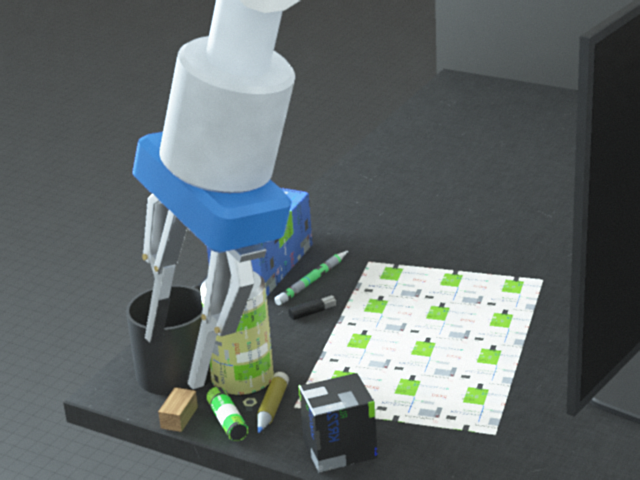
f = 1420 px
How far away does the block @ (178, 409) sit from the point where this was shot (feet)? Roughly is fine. About 5 ft from the camera.
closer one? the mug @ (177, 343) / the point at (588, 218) The point at (588, 218), it seems.
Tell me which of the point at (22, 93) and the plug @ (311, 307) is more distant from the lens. The point at (22, 93), by depth.
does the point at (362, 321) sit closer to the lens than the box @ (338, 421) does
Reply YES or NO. NO
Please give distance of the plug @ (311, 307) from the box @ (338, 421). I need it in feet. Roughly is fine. 1 ft or so.
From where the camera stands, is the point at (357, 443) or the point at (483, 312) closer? The point at (357, 443) is closer to the camera.
